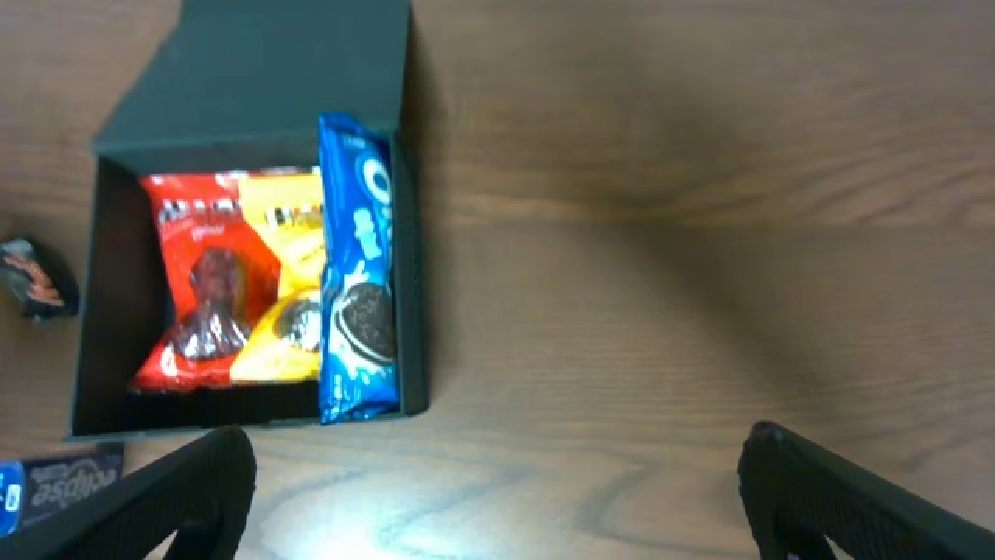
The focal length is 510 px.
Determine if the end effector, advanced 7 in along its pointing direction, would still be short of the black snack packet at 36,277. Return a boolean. True
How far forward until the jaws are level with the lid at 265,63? 13.2 in.
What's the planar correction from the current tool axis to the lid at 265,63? Left: 6.8 in, up: 2.4 in.
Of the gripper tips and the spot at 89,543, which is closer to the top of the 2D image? The gripper tips.
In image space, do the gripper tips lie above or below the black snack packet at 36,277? Below.
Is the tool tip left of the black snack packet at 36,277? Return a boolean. False
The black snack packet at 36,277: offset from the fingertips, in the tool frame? Left: 13.2 in, down: 3.2 in, forward: 10.2 in.
